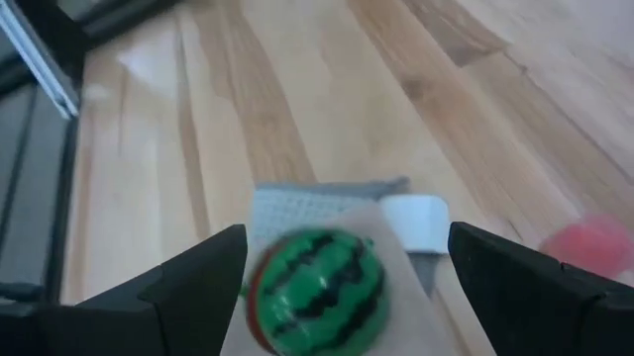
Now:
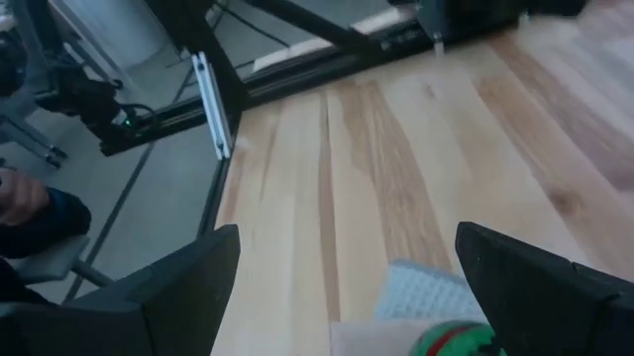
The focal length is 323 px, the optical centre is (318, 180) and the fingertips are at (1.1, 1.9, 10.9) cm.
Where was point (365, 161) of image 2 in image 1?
[225, 85]
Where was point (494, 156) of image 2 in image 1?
[352, 54]
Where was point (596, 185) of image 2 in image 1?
[440, 63]
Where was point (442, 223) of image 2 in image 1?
[304, 138]
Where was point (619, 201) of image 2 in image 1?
[458, 75]
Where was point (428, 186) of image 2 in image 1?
[290, 103]
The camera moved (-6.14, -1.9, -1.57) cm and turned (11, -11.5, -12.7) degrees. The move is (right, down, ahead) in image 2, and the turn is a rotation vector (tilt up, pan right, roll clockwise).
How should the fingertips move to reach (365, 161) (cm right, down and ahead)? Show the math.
Same point in image 1: (225, 85)
Lens distortion: small
Corrected for the turn = (225, 85) rotated by (-11, 11.5, 12.7) degrees = (309, 141)
Parallax in x = 309 − 365 = -56 px
Pixels from centre = 309 − 318 = -9 px
Depth = (focal length × move right − pixels from centre × move ahead) ÷ parallax = (323 × (-6.14) − (-9) × (-1.57)) ÷ (-56) = (-1983.22 − 14.13) ÷ (-56) = -1997.35 ÷ (-56) = 35.7 cm
Right of the camera = (x − centre x) × depth ÷ focal length = (365 − 318) × 35.7 ÷ 323 = 5.2 cm
Down from the camera = (y − centre y) × depth ÷ focal length = (161 − 180) × 35.7 ÷ 323 = -2.1 cm
Offset = (right, down, depth) − fingertips = (5.2, -2.1, 35.7) − (1.1, 1.9, 10.9) = (4.1, -4.0, 24.8) cm
Would closing now pinch that exact spot? no
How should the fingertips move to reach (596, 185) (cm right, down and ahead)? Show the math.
Same point in image 1: (440, 63)
Lens distortion: small
Corrected for the turn = (440, 63) rotated by (-11, 11.5, 12.7) degrees = (532, 159)
Parallax in x = 532 − 596 = -64 px
Pixels from centre = 532 − 318 = 214 px
Depth = (focal length × move right − pixels from centre × move ahead) ÷ parallax = (323 × (-6.14) − 214 × (-1.57)) ÷ (-64) = (-1983.22 − (-335.98)) ÷ (-64) = -1647.24 ÷ (-64) = 25.7 cm
Right of the camera ≈ 22.5 cm
Down from the camera ≈ 0.4 cm
Offset = (right, down, depth) − fingertips = (22.5, 0.4, 25.7) − (1.1, 1.9, 10.9) = (21.4, -1.5, 14.8) cm
Would closing now pinch that exact spot? no
